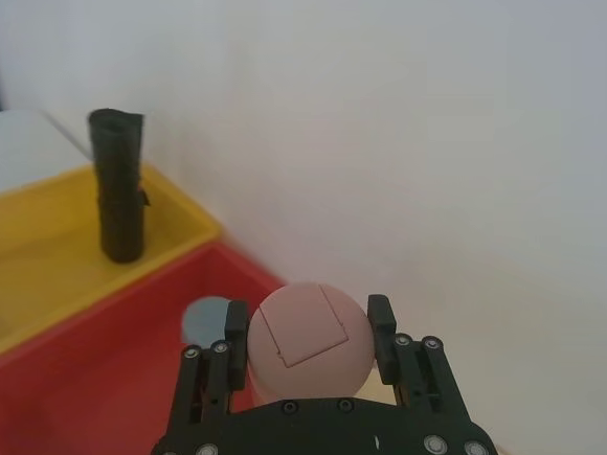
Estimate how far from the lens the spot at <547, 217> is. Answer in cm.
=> 22.7 cm
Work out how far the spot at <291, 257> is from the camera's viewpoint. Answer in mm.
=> 380 mm
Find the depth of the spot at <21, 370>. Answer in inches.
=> 11.4 in
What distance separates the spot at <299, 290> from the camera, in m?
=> 0.171 m
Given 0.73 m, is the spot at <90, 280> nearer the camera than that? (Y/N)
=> Y
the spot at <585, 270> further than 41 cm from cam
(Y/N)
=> N
